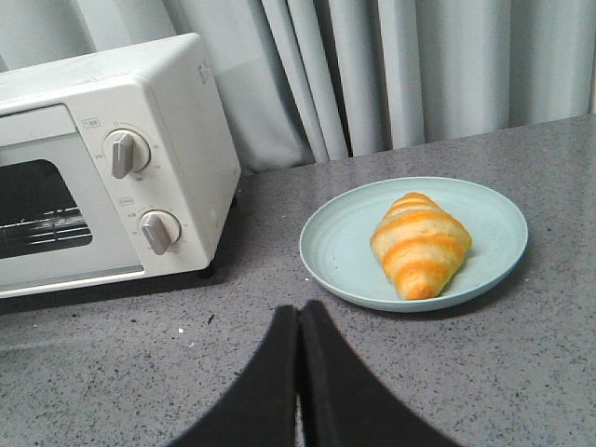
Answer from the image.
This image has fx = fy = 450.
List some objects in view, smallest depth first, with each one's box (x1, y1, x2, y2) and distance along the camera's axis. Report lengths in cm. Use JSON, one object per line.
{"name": "white toaster oven", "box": [0, 34, 240, 298], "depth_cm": 35.6}
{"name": "orange croissant", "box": [371, 192, 472, 300], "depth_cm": 36.8}
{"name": "light blue plate", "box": [300, 177, 528, 312], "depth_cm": 44.8}
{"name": "white curtain", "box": [0, 0, 596, 173], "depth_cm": 59.8}

